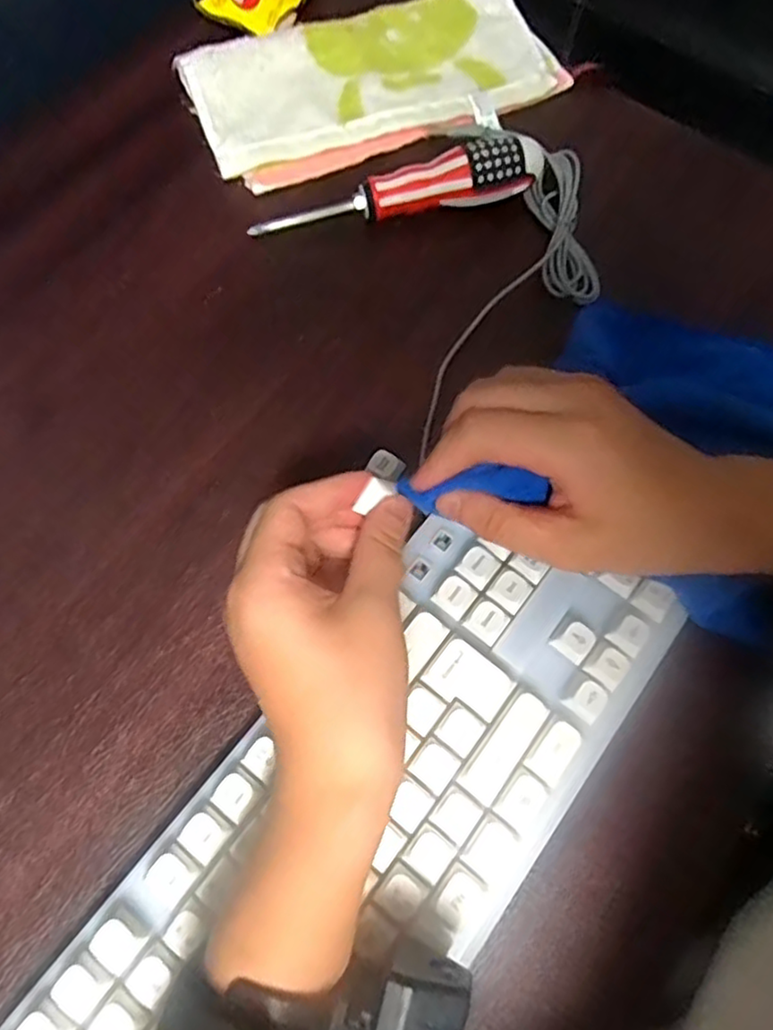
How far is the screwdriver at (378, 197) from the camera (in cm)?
40.3
